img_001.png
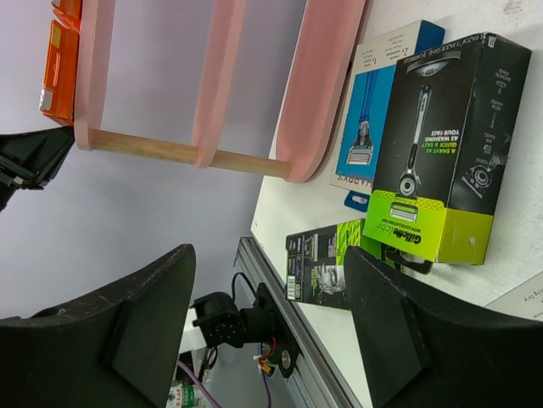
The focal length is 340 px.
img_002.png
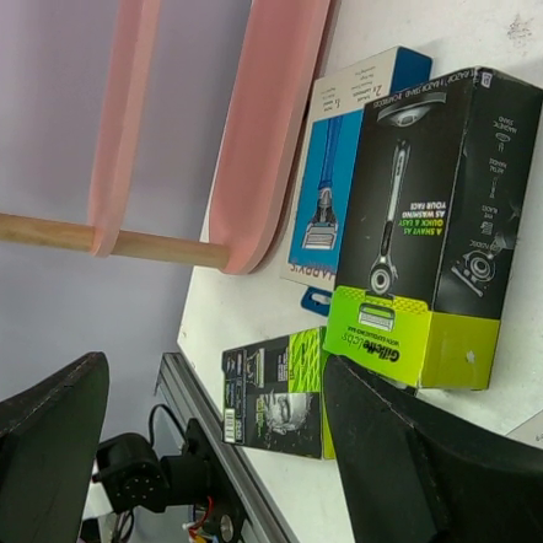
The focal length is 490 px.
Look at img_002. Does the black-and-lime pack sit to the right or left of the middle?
Right
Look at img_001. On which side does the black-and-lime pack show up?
Right
